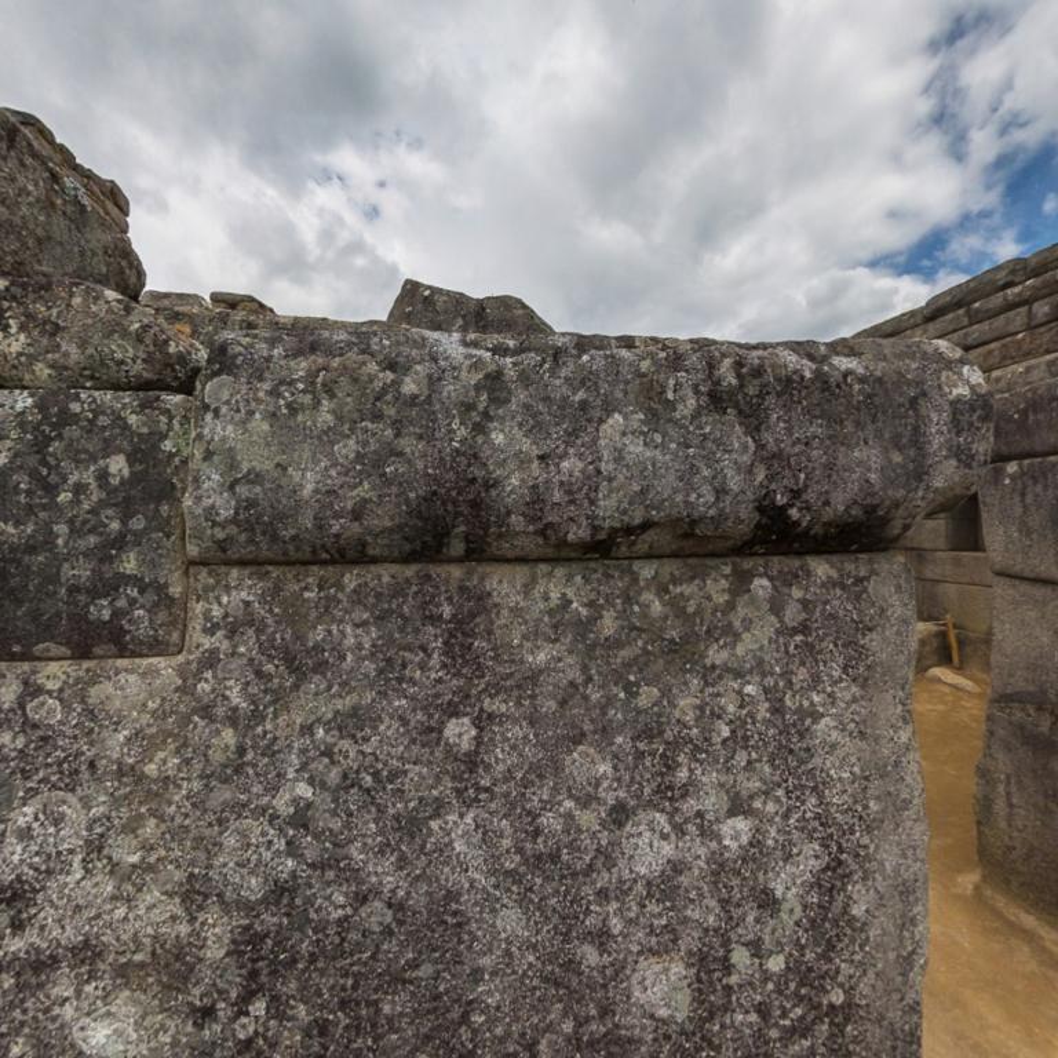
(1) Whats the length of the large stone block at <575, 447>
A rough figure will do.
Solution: 47in.
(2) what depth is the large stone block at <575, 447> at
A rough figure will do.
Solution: 43in.
